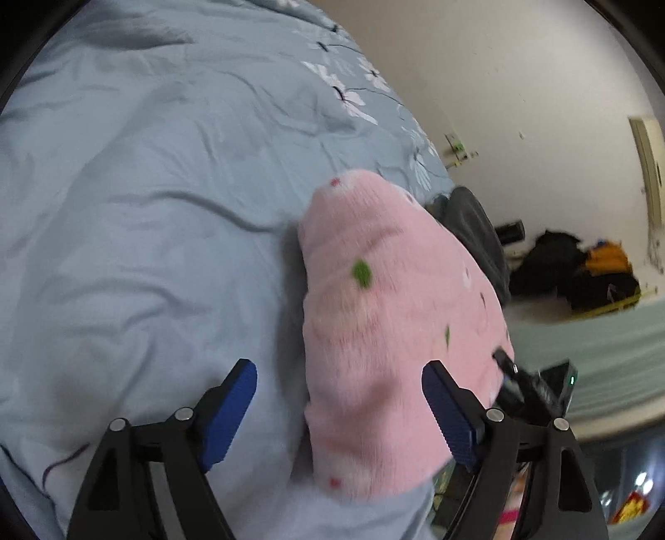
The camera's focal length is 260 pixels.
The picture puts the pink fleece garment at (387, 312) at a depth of 5.4 in.
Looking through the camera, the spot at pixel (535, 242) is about 59.3 in away.
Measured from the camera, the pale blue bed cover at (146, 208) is 4.6 in away.
